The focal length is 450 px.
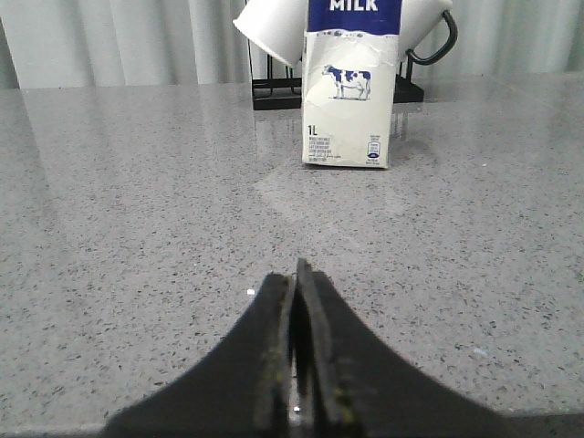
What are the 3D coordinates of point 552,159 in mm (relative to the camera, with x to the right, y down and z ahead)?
(230, -37, 402)

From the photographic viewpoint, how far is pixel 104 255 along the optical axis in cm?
27.9

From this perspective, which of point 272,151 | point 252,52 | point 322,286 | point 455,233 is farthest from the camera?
point 252,52

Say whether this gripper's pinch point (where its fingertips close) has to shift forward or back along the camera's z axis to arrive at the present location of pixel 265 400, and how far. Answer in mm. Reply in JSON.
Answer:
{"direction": "back", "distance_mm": 57}

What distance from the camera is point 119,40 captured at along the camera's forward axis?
707 millimetres

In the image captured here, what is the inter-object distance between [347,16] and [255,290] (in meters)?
0.22

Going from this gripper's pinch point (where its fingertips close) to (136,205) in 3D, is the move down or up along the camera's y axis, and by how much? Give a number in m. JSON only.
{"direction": "up", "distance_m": 0.029}

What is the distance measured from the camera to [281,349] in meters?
0.08

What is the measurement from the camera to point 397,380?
6.5cm

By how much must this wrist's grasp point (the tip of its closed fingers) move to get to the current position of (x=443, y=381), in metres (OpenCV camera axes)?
(0.062, 0.042, 0.070)

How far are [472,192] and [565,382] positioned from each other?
18.3cm

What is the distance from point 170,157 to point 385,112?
0.21 meters

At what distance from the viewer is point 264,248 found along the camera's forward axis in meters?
0.28

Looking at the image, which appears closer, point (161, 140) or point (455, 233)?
point (455, 233)

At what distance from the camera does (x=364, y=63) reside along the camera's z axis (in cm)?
34.6

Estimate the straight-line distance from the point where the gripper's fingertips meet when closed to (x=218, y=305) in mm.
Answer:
125

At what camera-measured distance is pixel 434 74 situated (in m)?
0.75

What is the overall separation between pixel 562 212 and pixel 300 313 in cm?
27.8

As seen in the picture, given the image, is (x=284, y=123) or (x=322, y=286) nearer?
(x=322, y=286)

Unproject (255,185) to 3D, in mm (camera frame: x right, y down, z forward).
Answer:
(-30, -12, 369)

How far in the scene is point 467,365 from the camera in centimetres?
19.4

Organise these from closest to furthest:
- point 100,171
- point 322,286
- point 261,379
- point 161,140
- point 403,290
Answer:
point 261,379 < point 322,286 < point 403,290 < point 100,171 < point 161,140

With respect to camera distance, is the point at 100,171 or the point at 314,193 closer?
the point at 314,193

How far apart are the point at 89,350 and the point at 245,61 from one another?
0.61 m

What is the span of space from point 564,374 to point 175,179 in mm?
304

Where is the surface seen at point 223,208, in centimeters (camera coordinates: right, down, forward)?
(-5.2, 0.6, 33.4)

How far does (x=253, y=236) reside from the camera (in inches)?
11.60
